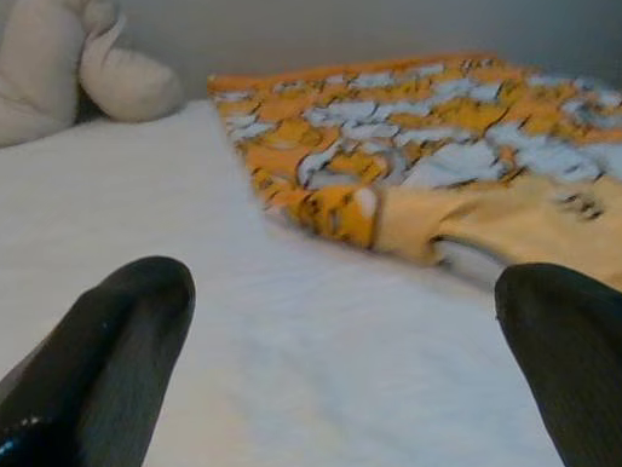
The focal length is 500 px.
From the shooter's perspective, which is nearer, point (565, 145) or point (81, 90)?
point (565, 145)

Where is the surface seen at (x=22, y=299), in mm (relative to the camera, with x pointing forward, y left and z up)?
(502, 294, -67)

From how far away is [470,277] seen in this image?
0.462 metres

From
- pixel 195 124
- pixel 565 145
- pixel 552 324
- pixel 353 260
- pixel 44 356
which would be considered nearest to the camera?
pixel 44 356

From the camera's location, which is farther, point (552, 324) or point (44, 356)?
point (552, 324)

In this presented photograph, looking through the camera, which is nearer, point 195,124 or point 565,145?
point 565,145

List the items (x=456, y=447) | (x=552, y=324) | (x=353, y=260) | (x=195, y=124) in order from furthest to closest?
(x=195, y=124)
(x=353, y=260)
(x=456, y=447)
(x=552, y=324)

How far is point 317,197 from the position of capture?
21.73 inches

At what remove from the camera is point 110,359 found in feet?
0.215

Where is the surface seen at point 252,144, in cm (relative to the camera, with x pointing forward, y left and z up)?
(84.6, 10.0, 15.1)

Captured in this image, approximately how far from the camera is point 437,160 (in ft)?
2.383

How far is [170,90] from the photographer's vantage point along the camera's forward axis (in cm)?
108.1

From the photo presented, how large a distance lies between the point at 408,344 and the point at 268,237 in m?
0.234

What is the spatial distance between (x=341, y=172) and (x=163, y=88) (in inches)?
22.06

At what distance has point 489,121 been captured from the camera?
0.861 metres

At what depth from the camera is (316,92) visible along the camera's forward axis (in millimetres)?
1130

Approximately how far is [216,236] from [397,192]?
0.221 metres

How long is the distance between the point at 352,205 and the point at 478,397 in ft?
0.784

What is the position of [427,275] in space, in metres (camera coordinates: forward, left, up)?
(0.482, -0.113, -0.041)

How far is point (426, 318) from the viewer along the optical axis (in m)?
0.427

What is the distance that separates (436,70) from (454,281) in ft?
2.944

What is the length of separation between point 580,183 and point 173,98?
0.832 meters

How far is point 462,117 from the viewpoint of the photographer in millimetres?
899
